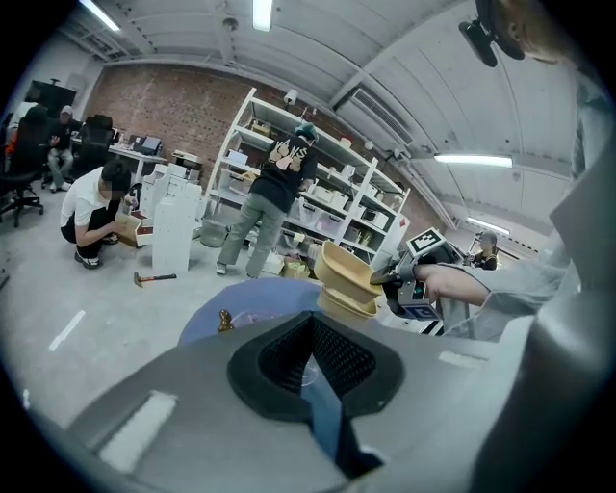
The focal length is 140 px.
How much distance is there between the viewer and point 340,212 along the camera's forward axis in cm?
213.5

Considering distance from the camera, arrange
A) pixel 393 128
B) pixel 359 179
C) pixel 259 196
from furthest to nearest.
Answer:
pixel 359 179
pixel 393 128
pixel 259 196

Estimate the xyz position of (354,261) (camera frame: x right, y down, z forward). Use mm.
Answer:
(114, 48, 370)

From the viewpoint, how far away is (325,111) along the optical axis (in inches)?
76.44

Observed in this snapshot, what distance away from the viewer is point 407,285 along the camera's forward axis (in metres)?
0.215

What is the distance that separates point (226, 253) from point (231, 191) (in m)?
0.894

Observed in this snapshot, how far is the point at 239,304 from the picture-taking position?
26.1cm

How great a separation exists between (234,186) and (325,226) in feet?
4.339

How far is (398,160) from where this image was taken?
95.93 inches

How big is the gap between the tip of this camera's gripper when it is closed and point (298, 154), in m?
1.132

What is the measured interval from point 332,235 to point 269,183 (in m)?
1.381

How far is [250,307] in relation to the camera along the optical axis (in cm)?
26.6

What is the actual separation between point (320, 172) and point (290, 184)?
1.211m

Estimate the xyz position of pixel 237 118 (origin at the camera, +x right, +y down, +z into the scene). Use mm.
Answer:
(-863, -1457, 1281)

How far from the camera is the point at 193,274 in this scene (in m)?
1.022

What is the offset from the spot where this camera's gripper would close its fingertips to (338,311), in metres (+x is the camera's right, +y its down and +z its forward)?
(0.061, 0.119, 0.234)

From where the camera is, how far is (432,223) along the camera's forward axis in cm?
381.3

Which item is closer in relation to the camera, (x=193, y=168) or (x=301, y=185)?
(x=301, y=185)

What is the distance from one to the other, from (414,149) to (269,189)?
119.32 inches

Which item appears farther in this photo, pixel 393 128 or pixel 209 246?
pixel 393 128

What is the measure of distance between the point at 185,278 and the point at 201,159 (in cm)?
194.7

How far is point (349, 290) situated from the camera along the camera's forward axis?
0.285 meters

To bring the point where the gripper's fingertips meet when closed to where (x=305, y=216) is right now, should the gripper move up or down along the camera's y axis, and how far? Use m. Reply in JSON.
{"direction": "up", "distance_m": 0.411}

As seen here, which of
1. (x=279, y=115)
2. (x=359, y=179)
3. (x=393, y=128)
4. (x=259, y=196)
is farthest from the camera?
(x=359, y=179)

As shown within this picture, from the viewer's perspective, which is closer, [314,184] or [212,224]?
[212,224]

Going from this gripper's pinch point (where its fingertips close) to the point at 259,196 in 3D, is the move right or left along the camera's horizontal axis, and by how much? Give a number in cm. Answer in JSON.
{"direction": "left", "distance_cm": 39.0}

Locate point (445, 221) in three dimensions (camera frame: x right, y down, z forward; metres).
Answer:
(4.670, -0.746, 3.986)
